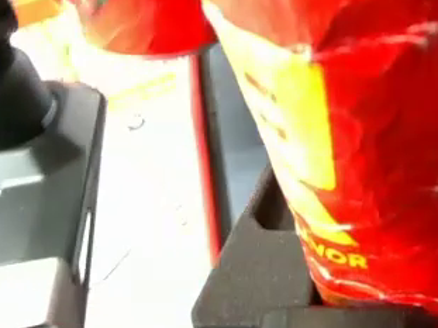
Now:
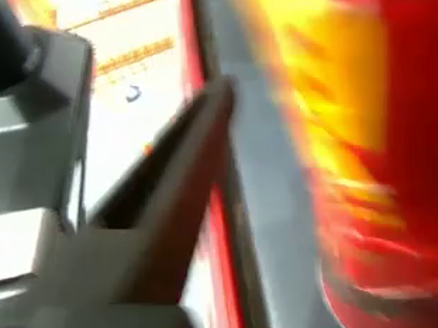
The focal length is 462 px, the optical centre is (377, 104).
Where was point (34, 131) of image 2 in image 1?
[50, 183]
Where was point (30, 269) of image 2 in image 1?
[45, 318]
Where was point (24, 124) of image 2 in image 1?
[41, 176]
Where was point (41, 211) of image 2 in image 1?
[55, 261]
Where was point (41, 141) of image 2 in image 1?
[56, 192]
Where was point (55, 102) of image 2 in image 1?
[70, 153]
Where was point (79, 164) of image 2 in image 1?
[89, 213]
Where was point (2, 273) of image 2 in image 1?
[17, 322]
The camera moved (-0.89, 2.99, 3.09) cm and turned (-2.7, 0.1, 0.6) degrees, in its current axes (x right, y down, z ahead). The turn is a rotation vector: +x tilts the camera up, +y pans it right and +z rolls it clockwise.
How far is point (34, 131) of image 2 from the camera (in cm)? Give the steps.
Match in image 1: (50, 183)
Lens distortion: small
Without the rotation = (50, 183) rotated by (2.7, -0.1, -0.6) degrees = (52, 164)
Shift in y = 164 - 131 = 33 px
Pixels from centre = 164 - 104 = 60 px
Depth = (focal length · move down - pixels from centre · move ahead) / shift = (462 · 2.99 - 60 · 3.09) / 33 = (1381.38 - 185.4) / 33 = 1195.98 / 33 = 36.2 cm
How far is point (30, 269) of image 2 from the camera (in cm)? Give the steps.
Match in image 1: (45, 318)
Lens distortion: small
Without the rotation = (45, 318) rotated by (2.7, -0.1, -0.6) degrees = (53, 296)
Shift in y = 296 - 269 = 27 px
Pixels from centre = 296 - 104 = 192 px
Depth = (focal length · move down - pixels from centre · move ahead) / shift = (462 · 2.99 - 192 · 3.09) / 27 = (1381.38 - 593.28) / 27 = 788.1 / 27 = 29.2 cm
